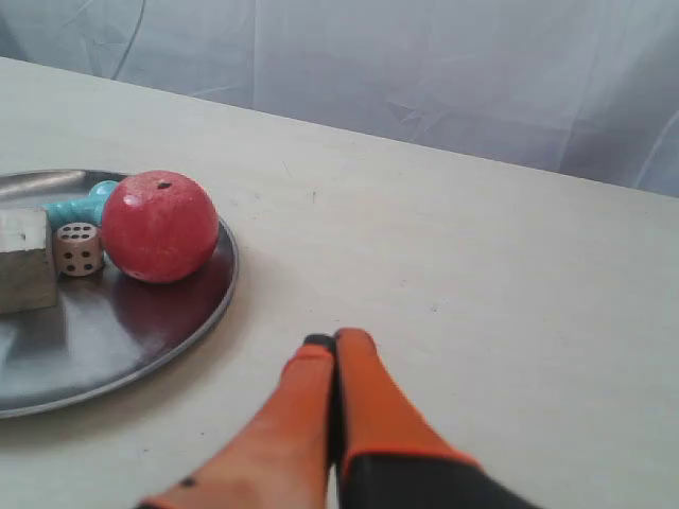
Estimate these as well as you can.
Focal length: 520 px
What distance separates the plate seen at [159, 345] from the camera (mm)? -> 340
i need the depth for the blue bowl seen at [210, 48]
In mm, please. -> Not in the image.
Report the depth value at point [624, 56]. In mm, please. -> 659
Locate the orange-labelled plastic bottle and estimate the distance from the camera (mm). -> Not in this picture.
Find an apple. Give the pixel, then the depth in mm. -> [159, 227], 351 millimeters
